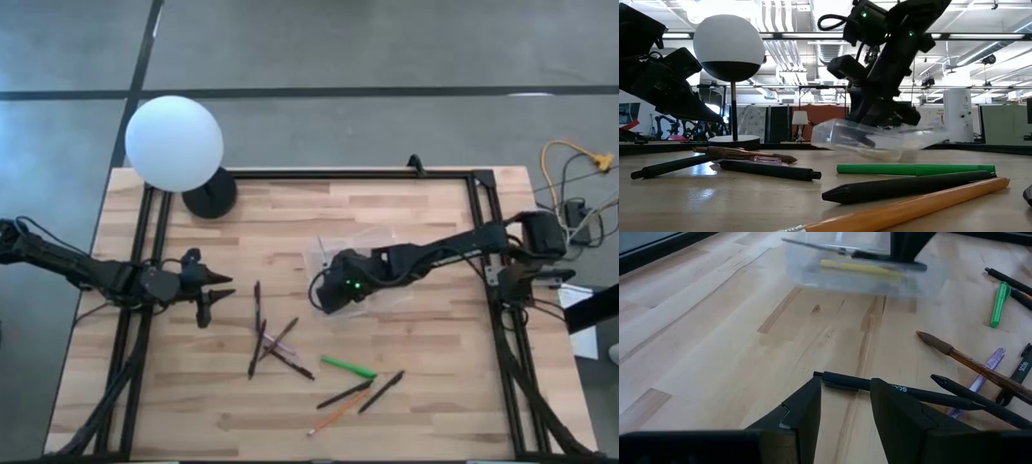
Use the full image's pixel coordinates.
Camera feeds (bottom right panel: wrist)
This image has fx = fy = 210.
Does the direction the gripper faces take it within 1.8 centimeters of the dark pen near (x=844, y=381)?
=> No.
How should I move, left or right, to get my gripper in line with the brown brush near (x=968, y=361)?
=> To reach the brown brush near (x=968, y=361), the hand has to go right.
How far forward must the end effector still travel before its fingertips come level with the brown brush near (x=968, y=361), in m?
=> Looking down the gripper's axis, the fingertips are behind the brown brush near (x=968, y=361) by 0.098 meters.
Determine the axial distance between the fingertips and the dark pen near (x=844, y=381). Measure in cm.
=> Counting only the direction the gripper points, the dark pen near (x=844, y=381) is ahead of the jaw tips by 7.3 centimeters.
